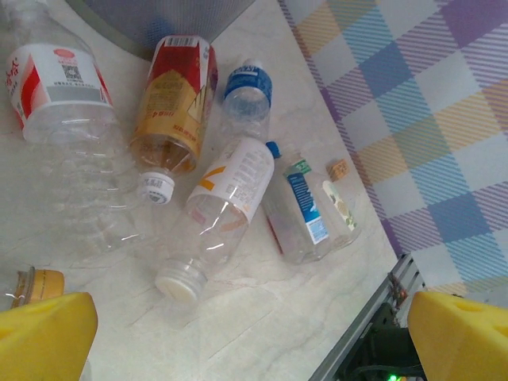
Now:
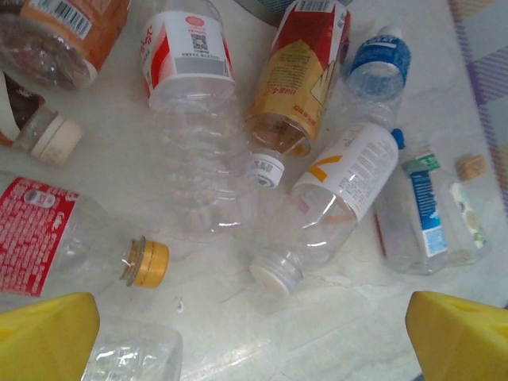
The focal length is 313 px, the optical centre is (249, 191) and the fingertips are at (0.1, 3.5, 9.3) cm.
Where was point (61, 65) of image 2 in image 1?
out of view
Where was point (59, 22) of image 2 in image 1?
out of view
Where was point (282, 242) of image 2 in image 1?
[183, 251]
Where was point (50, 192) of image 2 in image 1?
out of view
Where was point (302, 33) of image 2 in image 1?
[173, 64]
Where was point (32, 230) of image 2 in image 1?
out of view
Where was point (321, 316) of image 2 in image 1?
[234, 318]
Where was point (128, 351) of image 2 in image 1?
out of view
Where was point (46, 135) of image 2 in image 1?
out of view
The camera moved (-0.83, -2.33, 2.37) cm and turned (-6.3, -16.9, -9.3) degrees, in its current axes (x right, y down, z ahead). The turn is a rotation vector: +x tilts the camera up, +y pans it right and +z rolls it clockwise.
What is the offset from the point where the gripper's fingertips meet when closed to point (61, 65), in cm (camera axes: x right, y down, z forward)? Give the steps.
In image 1: out of view, so can't triangulate
Depth ~ 19.4 cm
Right of the camera ~ -11.8 cm
Down from the camera ~ -7.9 cm
Offset = (right, down, depth) - fingertips = (-11.8, -7.9, 19.4) - (0.1, 3.5, 9.3) = (-11.9, -11.4, 10.1) cm
Between the fingers? no
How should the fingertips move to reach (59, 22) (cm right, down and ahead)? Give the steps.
In image 1: out of view, so can't triangulate
Depth ~ 17.1 cm
Right of the camera ~ -10.5 cm
Down from the camera ~ -9.4 cm
Offset = (right, down, depth) - fingertips = (-10.5, -9.4, 17.1) - (0.1, 3.5, 9.3) = (-10.6, -12.9, 7.8) cm
Between the fingers? no
